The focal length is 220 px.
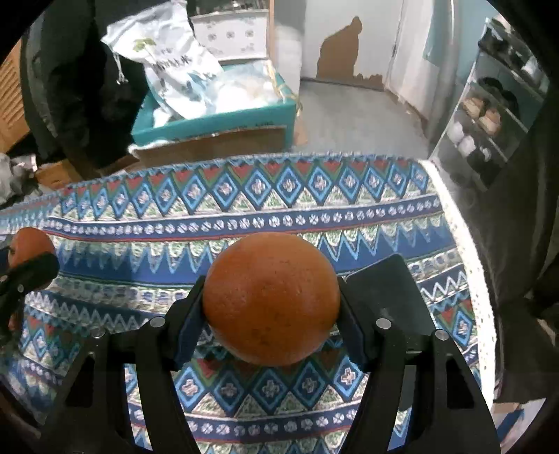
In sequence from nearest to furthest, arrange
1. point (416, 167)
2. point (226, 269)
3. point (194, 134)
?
point (226, 269) → point (416, 167) → point (194, 134)

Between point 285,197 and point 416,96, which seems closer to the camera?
point 285,197

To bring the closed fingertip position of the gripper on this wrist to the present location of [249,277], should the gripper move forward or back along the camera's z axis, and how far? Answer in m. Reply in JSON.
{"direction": "back", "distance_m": 0.043}

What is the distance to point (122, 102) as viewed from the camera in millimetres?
411

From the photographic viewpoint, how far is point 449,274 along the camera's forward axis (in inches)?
6.97

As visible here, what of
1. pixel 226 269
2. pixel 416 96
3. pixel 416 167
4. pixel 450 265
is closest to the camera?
pixel 226 269

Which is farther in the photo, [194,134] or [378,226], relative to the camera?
[194,134]

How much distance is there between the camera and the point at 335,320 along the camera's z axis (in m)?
0.092

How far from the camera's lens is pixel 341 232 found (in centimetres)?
22.6

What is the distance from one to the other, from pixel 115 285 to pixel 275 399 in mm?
201

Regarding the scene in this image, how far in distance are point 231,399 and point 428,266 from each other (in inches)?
9.53

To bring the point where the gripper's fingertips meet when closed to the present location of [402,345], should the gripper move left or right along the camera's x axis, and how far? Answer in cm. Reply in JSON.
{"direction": "right", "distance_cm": 4.6}

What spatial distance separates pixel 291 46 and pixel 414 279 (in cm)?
101.8

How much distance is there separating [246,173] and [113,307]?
21.7 centimetres

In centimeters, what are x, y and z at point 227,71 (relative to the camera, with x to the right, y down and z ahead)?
(-8.8, -32.2, 35.9)

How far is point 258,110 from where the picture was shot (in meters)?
0.379

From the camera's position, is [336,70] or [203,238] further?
[336,70]

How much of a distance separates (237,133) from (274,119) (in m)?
0.081

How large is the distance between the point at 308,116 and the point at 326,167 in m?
0.927

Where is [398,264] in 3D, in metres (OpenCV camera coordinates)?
(0.135, 0.041, 0.196)

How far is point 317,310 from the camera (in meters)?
0.084

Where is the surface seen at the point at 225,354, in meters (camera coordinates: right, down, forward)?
(-0.040, 0.116, 0.167)

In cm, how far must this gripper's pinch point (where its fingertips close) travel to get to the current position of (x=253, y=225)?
10.7

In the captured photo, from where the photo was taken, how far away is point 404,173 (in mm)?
240

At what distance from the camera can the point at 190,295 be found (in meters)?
0.095

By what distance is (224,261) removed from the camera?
9.6 centimetres

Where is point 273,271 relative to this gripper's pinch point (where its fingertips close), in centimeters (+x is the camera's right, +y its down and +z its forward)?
(0.0, -1.8, -4.3)
